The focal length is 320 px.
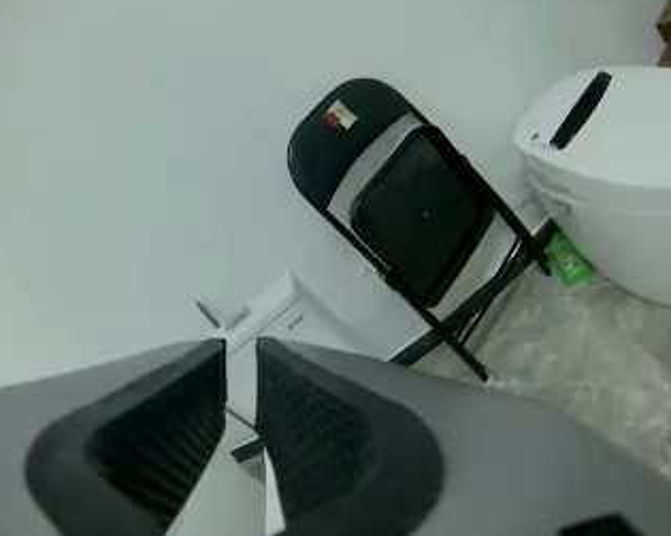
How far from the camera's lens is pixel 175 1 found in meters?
0.691

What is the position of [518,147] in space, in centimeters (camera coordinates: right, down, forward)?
(56.1, -32.2, 91.4)

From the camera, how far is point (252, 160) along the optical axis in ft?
3.146

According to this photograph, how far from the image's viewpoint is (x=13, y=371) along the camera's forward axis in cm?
119.6

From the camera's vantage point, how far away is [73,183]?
874 millimetres

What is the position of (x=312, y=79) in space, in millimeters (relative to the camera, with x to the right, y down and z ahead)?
(-47, -571, 886)

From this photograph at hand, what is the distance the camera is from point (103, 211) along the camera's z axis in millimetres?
938

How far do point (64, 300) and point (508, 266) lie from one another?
1772 millimetres

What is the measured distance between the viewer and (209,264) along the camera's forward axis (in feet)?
3.563

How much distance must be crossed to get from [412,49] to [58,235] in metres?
1.453

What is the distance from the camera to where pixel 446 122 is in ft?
3.341

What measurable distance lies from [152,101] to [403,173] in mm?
829

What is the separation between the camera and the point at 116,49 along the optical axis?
71.4 centimetres

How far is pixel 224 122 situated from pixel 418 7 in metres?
0.743

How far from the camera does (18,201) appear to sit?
0.853 metres

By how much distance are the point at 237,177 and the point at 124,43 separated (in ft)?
1.988

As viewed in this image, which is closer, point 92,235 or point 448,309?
point 92,235

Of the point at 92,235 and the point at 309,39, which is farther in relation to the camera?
the point at 92,235

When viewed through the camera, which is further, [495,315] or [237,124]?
[495,315]

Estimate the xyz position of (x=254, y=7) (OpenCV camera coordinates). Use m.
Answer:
(-0.203, -0.789, 0.756)

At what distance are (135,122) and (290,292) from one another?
74.7cm
